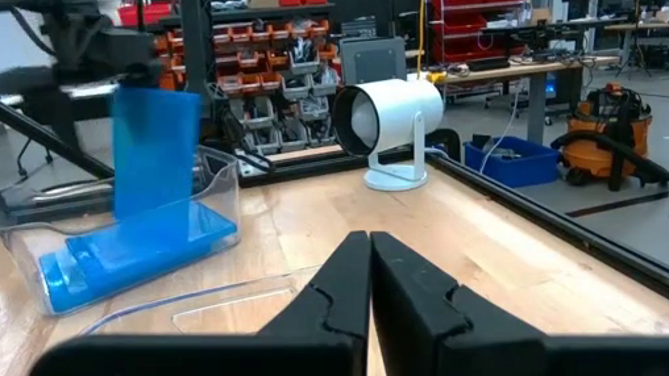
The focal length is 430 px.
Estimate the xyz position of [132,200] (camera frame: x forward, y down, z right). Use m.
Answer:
(0.505, 0.015, -0.241)

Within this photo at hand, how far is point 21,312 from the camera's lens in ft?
1.43

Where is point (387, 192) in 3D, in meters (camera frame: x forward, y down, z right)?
(0.649, 0.006, 0.080)

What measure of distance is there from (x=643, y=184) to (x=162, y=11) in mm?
2947

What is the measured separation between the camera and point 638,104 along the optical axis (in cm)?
244.7

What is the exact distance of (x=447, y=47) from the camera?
11.262ft

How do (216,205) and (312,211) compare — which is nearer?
(216,205)

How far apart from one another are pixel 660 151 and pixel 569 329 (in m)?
3.38

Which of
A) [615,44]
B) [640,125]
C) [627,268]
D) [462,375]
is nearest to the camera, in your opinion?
[462,375]

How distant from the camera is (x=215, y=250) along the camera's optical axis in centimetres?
52.3

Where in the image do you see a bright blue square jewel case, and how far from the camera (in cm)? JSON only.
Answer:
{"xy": [157, 150], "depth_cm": 49.0}

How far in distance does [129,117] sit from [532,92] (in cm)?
286.7

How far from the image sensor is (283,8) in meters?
2.10

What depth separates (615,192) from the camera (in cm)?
246.5

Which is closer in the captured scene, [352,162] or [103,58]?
[103,58]

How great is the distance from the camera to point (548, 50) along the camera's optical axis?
126.64 inches

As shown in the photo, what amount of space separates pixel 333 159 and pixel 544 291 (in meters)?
0.44

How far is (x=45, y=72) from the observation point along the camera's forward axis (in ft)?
1.31
